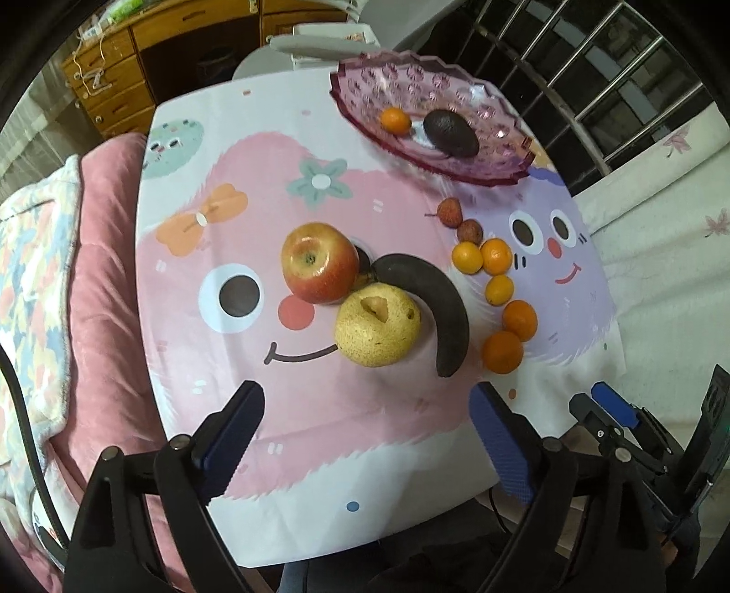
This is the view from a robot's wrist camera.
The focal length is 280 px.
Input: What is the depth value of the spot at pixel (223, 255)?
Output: The distance from the camera to the spot at pixel (223, 255) is 0.254 m.
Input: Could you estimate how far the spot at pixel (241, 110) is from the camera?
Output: From the lens, the spot at pixel (241, 110) is about 0.293 m away.
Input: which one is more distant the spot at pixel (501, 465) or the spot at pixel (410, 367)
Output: Of the spot at pixel (501, 465) and the spot at pixel (410, 367), the more distant from the viewpoint is the spot at pixel (410, 367).
